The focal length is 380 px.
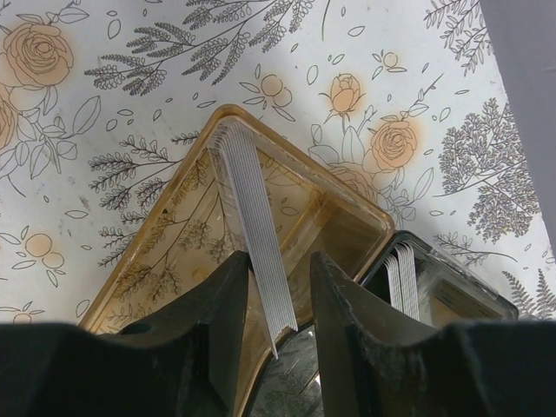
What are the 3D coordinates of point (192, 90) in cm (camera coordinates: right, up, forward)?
(-4.1, 5.6, 17.9)

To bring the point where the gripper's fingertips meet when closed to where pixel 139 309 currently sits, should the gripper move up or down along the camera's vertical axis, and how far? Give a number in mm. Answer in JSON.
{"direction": "down", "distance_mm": 34}

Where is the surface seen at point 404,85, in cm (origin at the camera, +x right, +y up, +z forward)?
(6.7, 6.5, 19.8)

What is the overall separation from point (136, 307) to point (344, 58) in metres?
0.168

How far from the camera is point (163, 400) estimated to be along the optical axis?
0.178 feet

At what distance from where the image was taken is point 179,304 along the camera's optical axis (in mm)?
91

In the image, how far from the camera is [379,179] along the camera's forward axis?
20.9cm

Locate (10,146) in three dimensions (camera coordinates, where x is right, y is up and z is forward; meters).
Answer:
(-0.121, 0.028, 0.170)

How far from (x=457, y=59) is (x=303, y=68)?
3.35 inches

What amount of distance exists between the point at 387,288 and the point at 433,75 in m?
0.119

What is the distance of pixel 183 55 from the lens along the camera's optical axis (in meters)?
0.174

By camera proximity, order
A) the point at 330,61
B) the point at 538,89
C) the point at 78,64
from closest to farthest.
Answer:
1. the point at 78,64
2. the point at 330,61
3. the point at 538,89

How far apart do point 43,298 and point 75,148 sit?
0.079m

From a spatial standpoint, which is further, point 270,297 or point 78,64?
point 78,64

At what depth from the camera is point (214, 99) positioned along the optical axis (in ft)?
0.596

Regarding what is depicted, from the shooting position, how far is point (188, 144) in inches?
7.27

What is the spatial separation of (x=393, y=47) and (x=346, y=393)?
0.583ft

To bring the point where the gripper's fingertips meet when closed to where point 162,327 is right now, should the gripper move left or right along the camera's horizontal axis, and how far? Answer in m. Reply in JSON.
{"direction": "left", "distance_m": 0.023}

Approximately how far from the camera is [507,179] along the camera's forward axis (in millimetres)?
225

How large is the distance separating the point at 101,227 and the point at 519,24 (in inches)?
9.53

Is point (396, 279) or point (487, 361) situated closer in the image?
point (487, 361)

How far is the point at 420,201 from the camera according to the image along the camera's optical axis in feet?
0.712

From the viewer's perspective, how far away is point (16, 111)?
16.7 cm

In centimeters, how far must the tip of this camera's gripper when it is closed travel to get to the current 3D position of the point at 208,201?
6.2

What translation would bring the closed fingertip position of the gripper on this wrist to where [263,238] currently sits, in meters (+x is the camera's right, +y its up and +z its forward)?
(-0.006, 0.009, -0.010)

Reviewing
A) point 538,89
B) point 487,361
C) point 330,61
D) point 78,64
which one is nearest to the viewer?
point 487,361

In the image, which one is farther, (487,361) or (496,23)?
(496,23)
